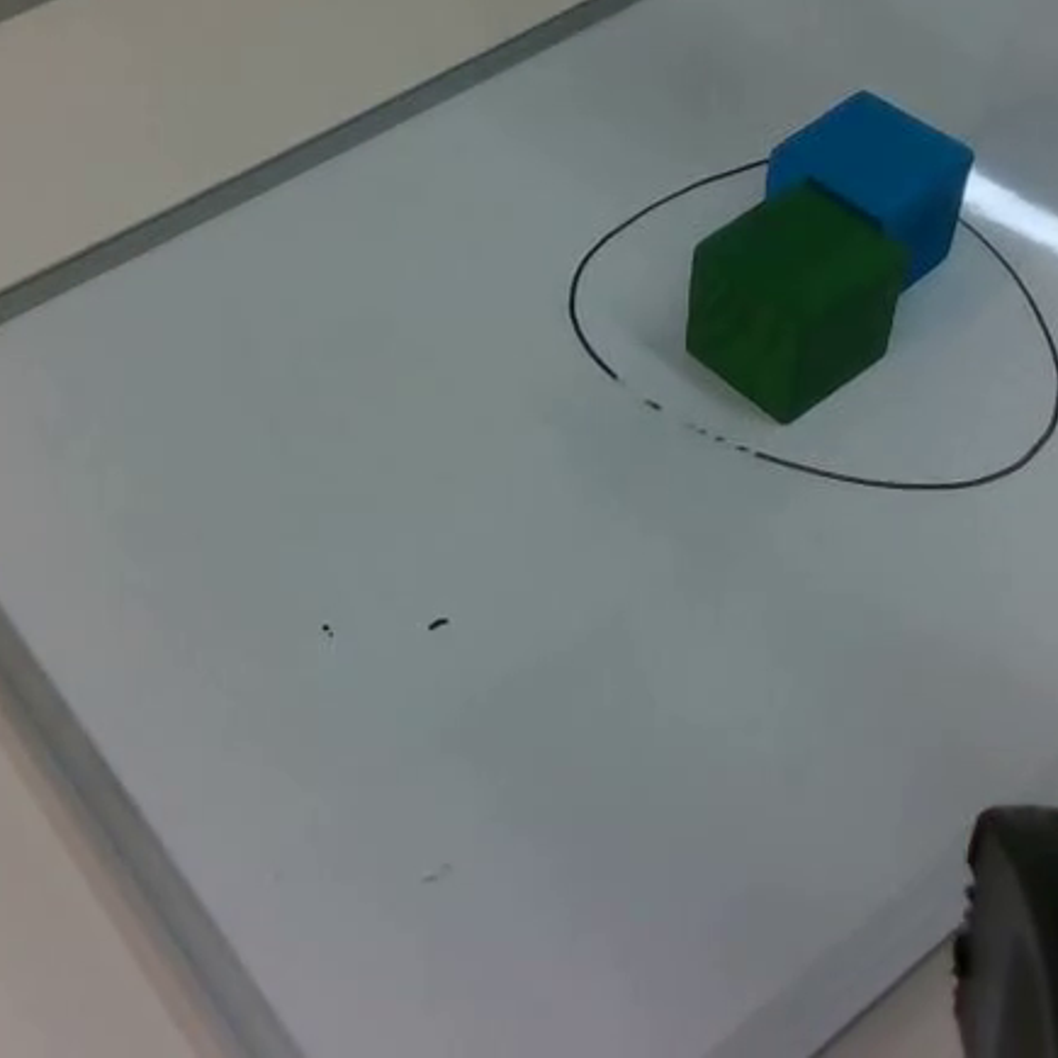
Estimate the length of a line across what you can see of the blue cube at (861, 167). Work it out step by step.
Real span ≈ 6.4 cm
Edges: (802, 129), (953, 227)
Apparent span = √((953 − 802)² + (227 − 129)²) = 180 px
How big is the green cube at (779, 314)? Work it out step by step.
Real span ≈ 6.8 cm
Edges: (727, 383), (856, 215)
Apparent span = √((856 − 727)² + (383 − 215)²) = 212 px
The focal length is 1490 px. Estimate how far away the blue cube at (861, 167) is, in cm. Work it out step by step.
Depth = focal length × real span / apparent span = 1490 × 6.4 / 180 = 53.0 cm
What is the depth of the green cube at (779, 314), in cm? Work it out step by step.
Depth = focal length × real span / apparent span = 1490 × 6.8 / 212 = 47.8 cm
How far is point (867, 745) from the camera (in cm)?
42.9
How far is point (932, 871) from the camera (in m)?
0.405
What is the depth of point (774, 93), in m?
0.623
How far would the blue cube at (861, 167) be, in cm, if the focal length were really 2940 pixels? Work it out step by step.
Depth = focal length × real span / apparent span = 2940 × 6.4 / 180 = 104.5 cm
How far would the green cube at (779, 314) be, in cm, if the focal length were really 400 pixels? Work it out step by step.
Depth = focal length × real span / apparent span = 400 × 6.8 / 212 = 12.8 cm
